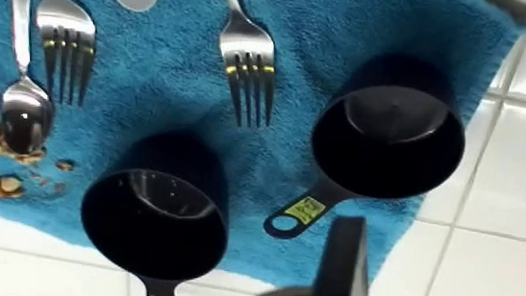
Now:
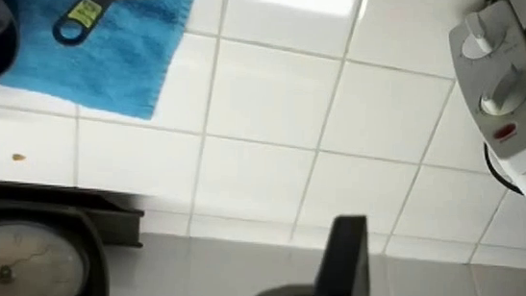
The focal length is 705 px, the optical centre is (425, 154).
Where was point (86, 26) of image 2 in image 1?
[303, 222]
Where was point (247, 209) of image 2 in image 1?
out of view
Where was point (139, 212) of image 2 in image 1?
out of view
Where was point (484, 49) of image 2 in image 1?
out of view
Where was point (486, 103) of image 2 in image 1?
out of view
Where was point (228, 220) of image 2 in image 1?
out of view
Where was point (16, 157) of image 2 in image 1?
out of view
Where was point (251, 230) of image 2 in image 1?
out of view
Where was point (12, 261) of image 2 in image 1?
out of view
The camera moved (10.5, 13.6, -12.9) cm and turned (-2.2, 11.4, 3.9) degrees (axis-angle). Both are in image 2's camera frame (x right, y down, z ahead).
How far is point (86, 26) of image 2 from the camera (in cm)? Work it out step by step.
Same point in image 1: (303, 222)
Lens distortion: small
Without the rotation = (303, 222) rotated by (2.2, -11.4, -3.9) degrees = (156, 211)
Shift in y = 211 − 26 = 185 px
Pixels from centre = 211 − 154 = 57 px
Depth = (focal length × move down − pixels from centre × move ahead) / shift = (705 × 13.6 − 57 × (-12.9)) / 185 = (9588 − (-735.3)) / 185 = 10323.3 / 185 = 55.8 cm
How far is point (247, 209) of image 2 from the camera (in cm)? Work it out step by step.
Same point in image 1: out of view, so can't triangulate
Depth by eye ≈ 75.7 cm
